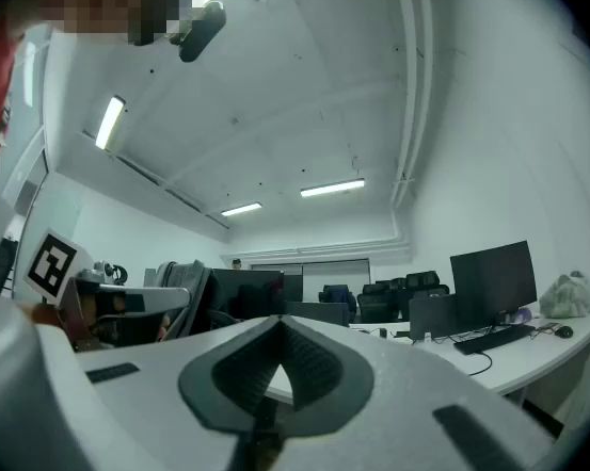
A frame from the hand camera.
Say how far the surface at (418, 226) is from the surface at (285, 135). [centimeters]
289 cm
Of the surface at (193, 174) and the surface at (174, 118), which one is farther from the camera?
the surface at (193, 174)
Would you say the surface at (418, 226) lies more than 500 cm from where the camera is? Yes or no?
no
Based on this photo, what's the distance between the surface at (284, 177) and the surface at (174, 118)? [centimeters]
235 cm
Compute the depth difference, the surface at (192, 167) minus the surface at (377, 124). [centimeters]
74 cm
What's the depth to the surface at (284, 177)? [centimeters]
338 cm
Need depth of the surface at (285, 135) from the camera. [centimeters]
239 cm
